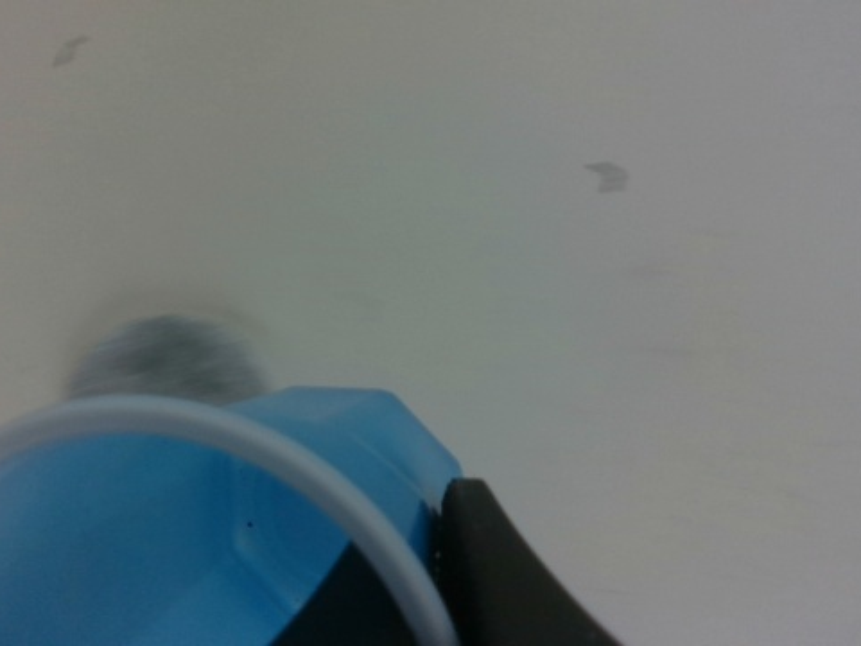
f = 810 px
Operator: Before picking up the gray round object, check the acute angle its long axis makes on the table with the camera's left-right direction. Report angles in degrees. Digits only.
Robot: 3
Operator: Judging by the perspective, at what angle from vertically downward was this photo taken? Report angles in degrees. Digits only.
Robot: 8
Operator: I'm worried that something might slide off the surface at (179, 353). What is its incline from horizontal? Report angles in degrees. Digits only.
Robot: 2
